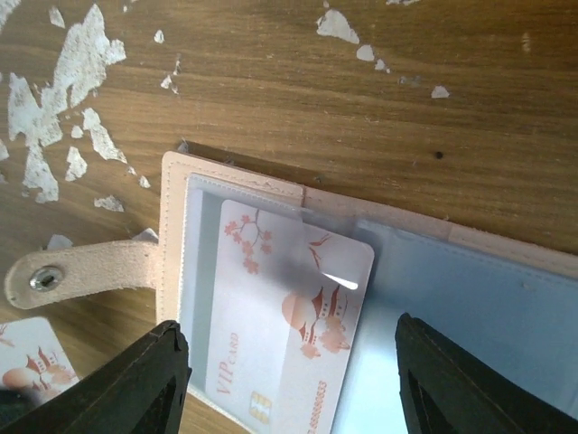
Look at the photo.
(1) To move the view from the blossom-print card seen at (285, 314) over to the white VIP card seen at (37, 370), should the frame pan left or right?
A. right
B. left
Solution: B
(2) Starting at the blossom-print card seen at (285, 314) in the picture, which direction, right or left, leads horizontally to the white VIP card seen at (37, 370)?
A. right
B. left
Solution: B
